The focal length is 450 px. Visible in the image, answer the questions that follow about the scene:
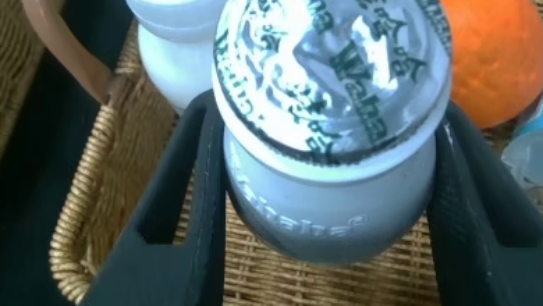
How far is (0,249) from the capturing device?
26.9 centimetres

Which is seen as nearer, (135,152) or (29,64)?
(135,152)

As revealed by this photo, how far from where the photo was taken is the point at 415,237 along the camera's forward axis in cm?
23.9

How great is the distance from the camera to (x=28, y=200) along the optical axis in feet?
0.908

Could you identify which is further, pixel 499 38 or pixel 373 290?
pixel 373 290

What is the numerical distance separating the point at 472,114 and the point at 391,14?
154 mm

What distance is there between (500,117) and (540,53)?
0.033m

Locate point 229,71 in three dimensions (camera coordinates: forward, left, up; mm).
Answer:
(70, 7, 13)

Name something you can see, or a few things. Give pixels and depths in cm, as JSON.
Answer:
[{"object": "foil-lidded bottle", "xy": [332, 107], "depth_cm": 6.6}]

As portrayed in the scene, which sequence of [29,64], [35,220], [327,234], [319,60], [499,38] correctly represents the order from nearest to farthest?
[319,60] < [327,234] < [499,38] < [35,220] < [29,64]

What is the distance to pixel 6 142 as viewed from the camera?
0.933ft

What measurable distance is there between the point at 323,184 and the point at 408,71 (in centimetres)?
2.2

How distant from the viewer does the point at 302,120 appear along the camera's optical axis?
2.60 inches

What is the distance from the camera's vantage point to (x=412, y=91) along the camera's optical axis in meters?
0.067

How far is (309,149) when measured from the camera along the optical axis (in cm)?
6.6

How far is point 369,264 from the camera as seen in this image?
9.35 inches

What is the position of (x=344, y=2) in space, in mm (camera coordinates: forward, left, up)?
(68, -11, 23)
